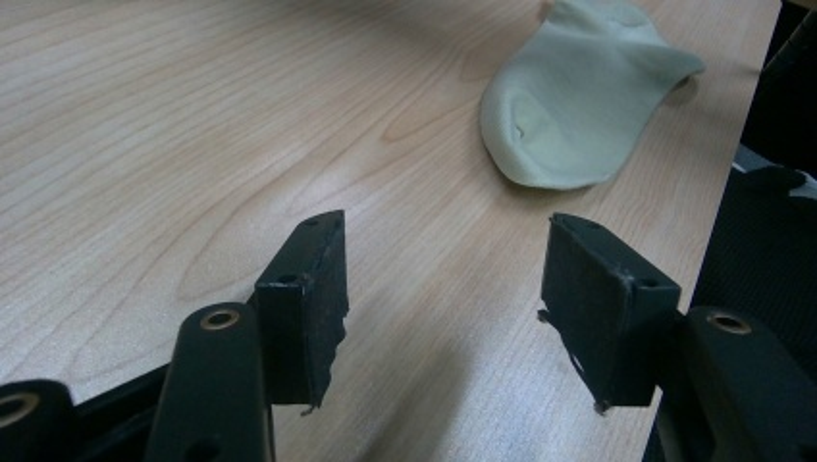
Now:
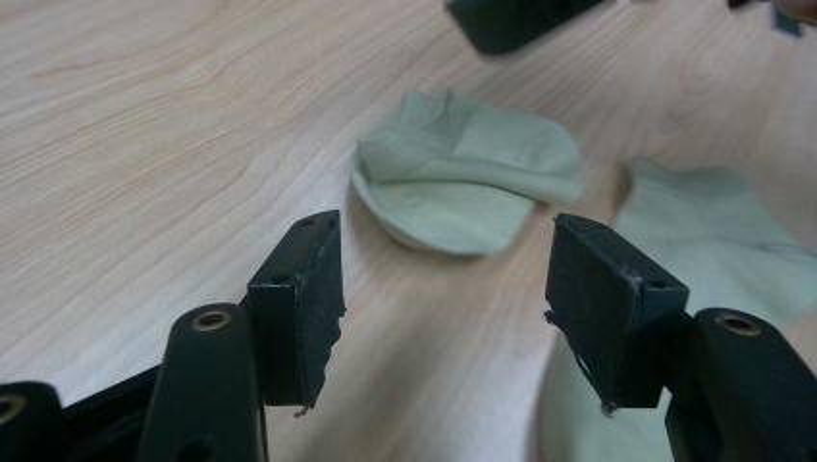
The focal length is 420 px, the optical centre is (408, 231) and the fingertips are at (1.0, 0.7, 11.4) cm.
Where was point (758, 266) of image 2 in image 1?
[648, 52]
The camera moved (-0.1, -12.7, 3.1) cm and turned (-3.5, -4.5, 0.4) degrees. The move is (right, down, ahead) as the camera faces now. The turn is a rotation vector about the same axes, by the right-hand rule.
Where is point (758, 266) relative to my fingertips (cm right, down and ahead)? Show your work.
Same point in image 1: (648, 52)
Lens distortion: small
Corrected for the turn = (648, 52) rotated by (3.5, 4.5, -0.4) degrees = (701, 9)
Shift in y = 9 - 266 = -257 px
Pixels from centre = 9 - 231 = -222 px
Depth = (focal length × move down - pixels from centre × move ahead) / shift = (420 × (-12.7) - (-222) × 3.1) / (-257) = (-5334 - (-688.2)) / (-257) = -4645.8 / (-257) = 18.1 cm
Right of the camera ≈ 15.3 cm
Down from the camera ≈ 1.5 cm
From the fingertips = (right, down, depth) - fingertips = (15.3, 1.5, 18.1) - (1.0, 0.7, 11.4) = (14.3, 0.8, 6.7) cm
If I closed now, would that point be between the fingertips? no
